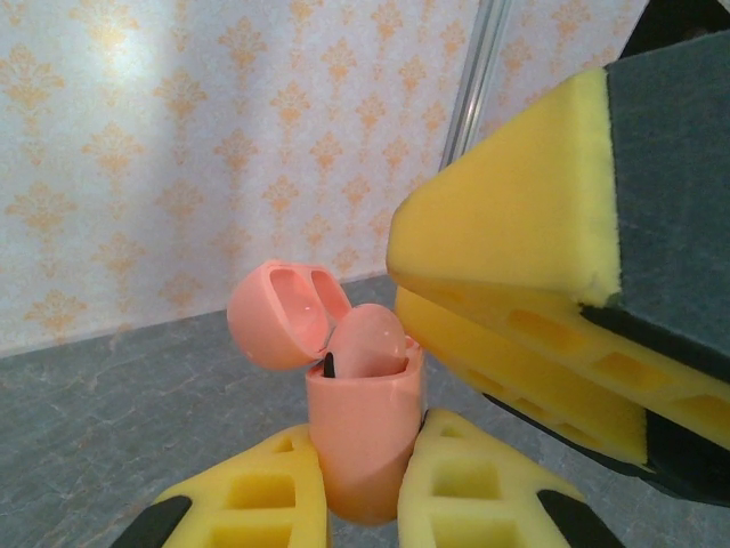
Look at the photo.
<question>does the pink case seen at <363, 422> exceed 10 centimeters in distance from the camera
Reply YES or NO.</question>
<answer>NO</answer>
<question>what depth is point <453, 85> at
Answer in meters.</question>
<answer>0.763 meters</answer>
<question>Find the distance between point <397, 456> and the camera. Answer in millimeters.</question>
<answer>75 millimeters</answer>
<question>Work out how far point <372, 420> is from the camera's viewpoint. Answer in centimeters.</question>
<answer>7.3 centimeters</answer>
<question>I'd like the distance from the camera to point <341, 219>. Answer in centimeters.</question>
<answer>73.7 centimeters</answer>
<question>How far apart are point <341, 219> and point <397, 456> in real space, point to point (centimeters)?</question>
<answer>67.4 centimeters</answer>
